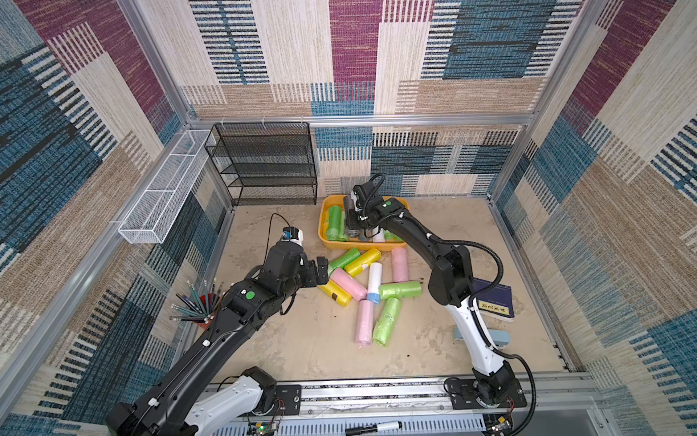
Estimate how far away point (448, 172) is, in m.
1.177
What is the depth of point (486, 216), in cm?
118.9
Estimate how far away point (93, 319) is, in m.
0.604
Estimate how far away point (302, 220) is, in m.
1.169
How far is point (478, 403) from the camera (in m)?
0.738
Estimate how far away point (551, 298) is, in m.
0.926
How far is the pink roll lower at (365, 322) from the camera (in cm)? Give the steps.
Opposite edges: (365, 300), (365, 345)
Physical span ≈ 14.3 cm
Span in pixels = 345 - 300 = 45 px
Focal length ≈ 280 px
Distance from the camera = focal length × physical span / span in pixels = 280 × 14.3 / 45 = 89.0 cm
